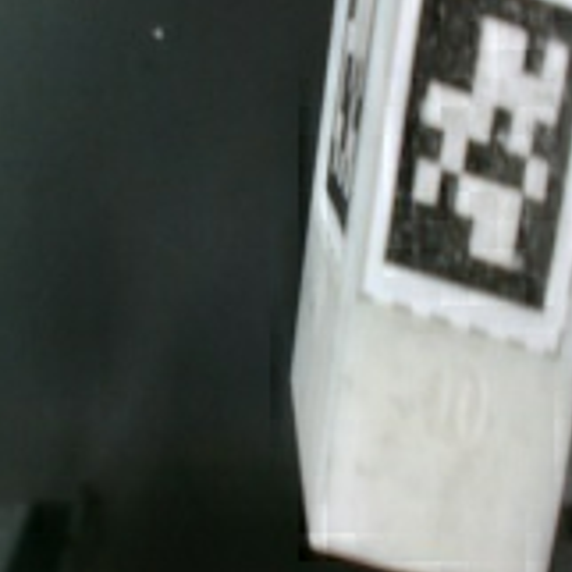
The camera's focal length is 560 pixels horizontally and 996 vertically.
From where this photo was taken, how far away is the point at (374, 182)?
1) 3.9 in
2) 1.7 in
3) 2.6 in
3
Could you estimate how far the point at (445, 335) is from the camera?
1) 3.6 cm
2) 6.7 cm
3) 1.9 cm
2
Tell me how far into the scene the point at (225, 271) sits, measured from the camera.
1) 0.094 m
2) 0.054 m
1
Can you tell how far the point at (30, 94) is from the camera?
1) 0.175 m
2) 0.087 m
2
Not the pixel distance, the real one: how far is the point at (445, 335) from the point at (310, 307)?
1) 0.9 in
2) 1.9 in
1
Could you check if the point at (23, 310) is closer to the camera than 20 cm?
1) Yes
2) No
1
